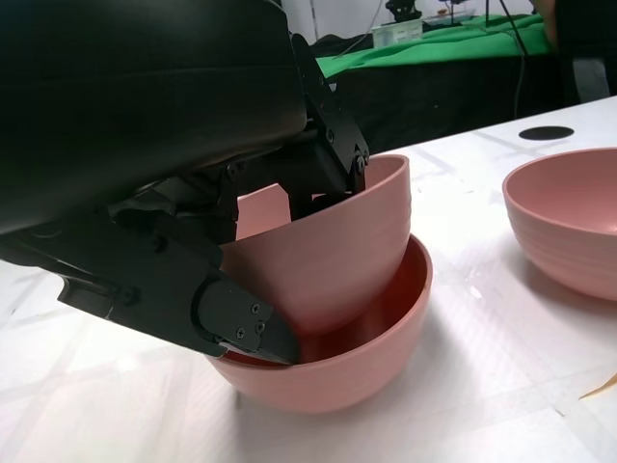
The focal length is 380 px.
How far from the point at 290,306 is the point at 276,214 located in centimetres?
10.9

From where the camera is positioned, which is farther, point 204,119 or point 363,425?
point 363,425

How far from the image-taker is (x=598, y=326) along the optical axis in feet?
0.647

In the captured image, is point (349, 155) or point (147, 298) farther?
point (349, 155)

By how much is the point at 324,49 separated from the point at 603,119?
755 mm

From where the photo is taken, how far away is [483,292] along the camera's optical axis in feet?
0.784

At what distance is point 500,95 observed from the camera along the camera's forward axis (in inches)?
30.07

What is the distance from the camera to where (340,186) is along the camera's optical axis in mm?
138

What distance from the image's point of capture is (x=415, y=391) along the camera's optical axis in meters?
0.186

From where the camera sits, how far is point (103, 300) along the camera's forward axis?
8.2 cm

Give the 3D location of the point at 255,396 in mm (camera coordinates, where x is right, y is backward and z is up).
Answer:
(-24, -156, -68)

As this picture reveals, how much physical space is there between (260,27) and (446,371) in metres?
0.177

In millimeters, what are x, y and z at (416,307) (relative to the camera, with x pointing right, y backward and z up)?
(41, -151, -30)

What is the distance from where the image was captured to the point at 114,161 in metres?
0.060

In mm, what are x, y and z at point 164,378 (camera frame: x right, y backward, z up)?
(-89, -228, -88)

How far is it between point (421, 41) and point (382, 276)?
80.4 centimetres

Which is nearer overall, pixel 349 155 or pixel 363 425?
pixel 349 155

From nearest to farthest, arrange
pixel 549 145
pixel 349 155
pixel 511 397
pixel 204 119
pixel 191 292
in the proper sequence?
pixel 204 119
pixel 191 292
pixel 349 155
pixel 511 397
pixel 549 145

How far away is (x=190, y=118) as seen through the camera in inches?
2.70

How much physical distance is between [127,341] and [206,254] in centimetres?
20.2

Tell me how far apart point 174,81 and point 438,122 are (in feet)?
2.556

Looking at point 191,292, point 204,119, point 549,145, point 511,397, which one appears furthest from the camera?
point 549,145

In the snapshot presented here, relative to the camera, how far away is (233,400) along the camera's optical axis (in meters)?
0.202
